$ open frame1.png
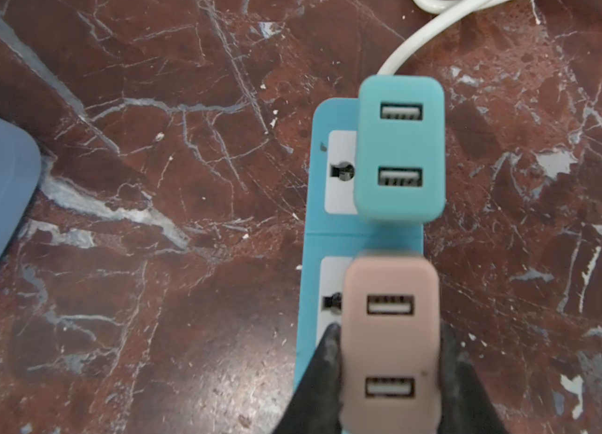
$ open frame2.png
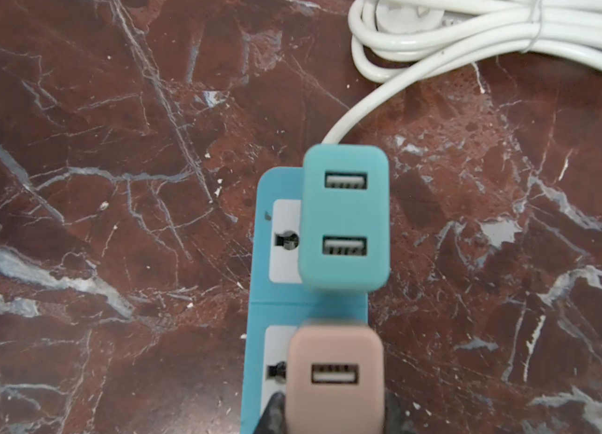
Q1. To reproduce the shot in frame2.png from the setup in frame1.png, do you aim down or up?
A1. up

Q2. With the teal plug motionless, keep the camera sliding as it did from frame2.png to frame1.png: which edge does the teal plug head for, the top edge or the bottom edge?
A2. the top edge

